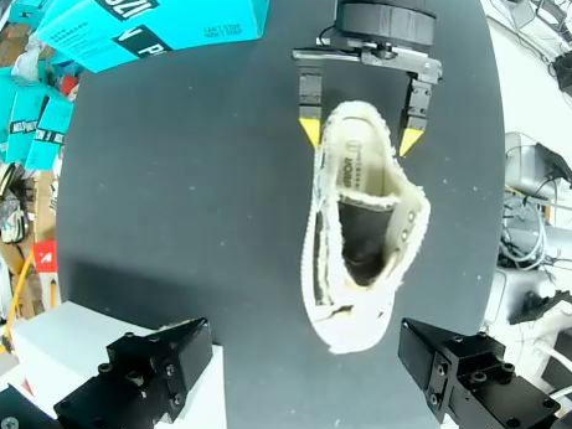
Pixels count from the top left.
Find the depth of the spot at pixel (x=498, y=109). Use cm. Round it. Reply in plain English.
I'd say 28 centimeters.
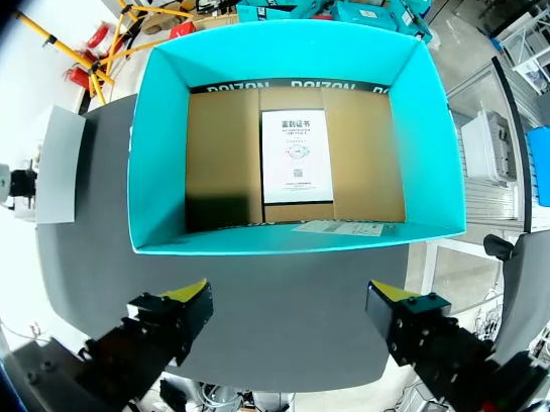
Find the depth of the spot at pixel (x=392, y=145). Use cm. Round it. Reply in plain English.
I'd say 33 centimeters.
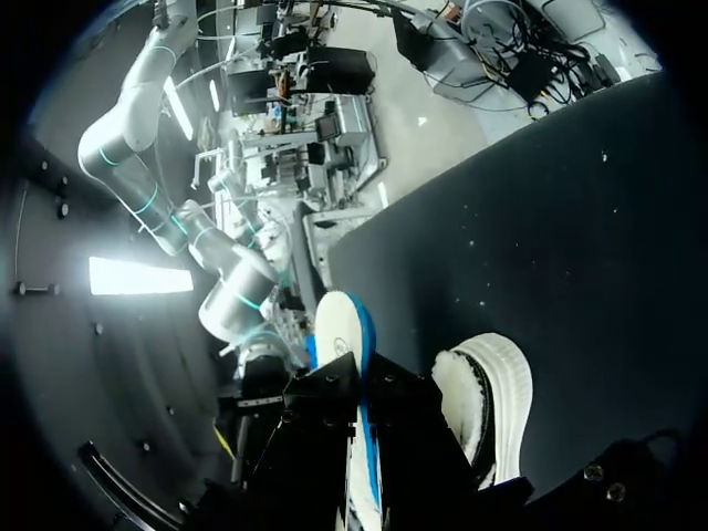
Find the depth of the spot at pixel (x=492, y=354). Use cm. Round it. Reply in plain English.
I'd say 14 centimeters.
